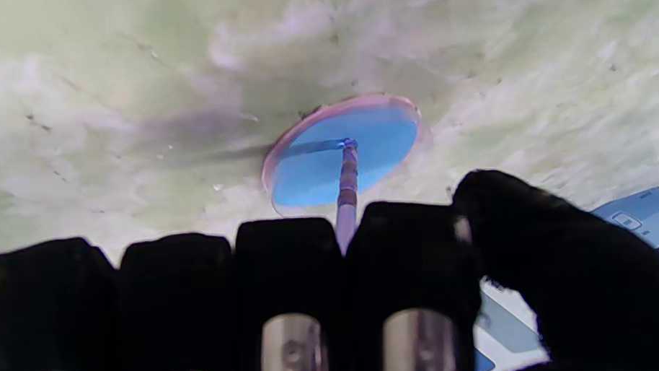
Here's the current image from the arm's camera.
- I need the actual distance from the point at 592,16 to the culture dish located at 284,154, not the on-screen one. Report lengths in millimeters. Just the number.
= 153
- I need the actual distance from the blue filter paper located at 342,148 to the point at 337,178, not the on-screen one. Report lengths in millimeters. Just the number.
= 27
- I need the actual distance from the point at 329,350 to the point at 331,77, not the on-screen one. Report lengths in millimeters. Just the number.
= 119
